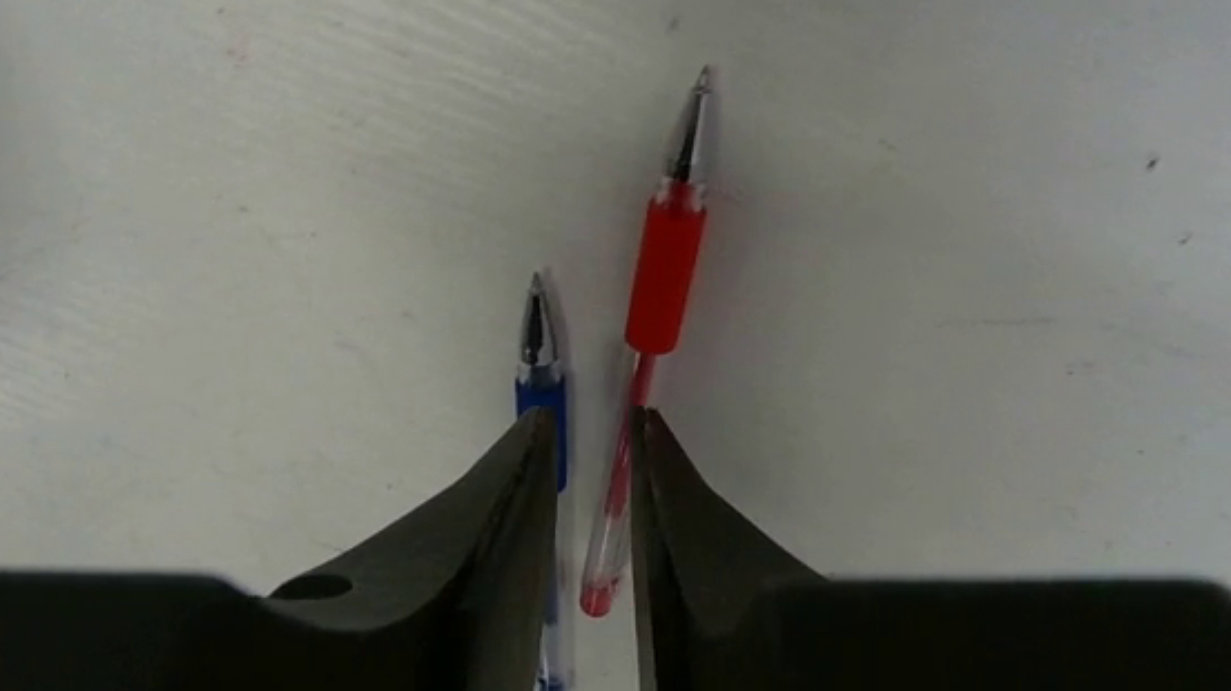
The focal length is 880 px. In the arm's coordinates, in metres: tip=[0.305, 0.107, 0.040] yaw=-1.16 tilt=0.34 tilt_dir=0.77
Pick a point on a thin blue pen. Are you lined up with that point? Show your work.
Thin blue pen: at (543, 371)
Spot straight below the gripper: (617, 331)
Error right in the image ≈ -0.015 m
Error up in the image ≈ -0.009 m
Image right, in the arm's axes = (cos(yaw), sin(yaw)) = (cos(-1.16), sin(-1.16)) = (0.399, -0.917)
Image up, in the arm's axes = (-sin(yaw), cos(yaw)) = (0.917, 0.399)
Move = error right * image right + error up * image up = -0.015 * (0.399, -0.917) + (-0.009) * (0.917, 0.399) = (-0.014, 0.010) m
Target = tip + move = (0.305, 0.107) + (-0.014, 0.010) = (0.291, 0.117) m
Length of the move = sqrt((-0.014)^2 + 0.010^2) = 0.017 m
Lined up (within 0.02 m)? 0.017 < 0.02, so yes
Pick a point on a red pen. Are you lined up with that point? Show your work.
Red pen: at (676, 217)
Spot straight below the gripper: (617, 331)
Error right in the image ≈ 0.011 m
Error up in the image ≈ 0.029 m
Image right, in the arm's axes = (cos(yaw), sin(yaw)) = (cos(-1.16), sin(-1.16)) = (0.399, -0.917)
Image up, in the arm's axes = (-sin(yaw), cos(yaw)) = (0.917, 0.399)
Move = error right * image right + error up * image up = 0.011 * (0.399, -0.917) + 0.029 * (0.917, 0.399) = (0.031, 0.001) m
Target = tip + move = (0.305, 0.107) + (0.031, 0.001) = (0.336, 0.108) m
Length of the move = sqrt(0.031^2 + 0.001^2) = 0.031 m
Lined up (within 0.02 m)? 0.031 >= 0.02, so no
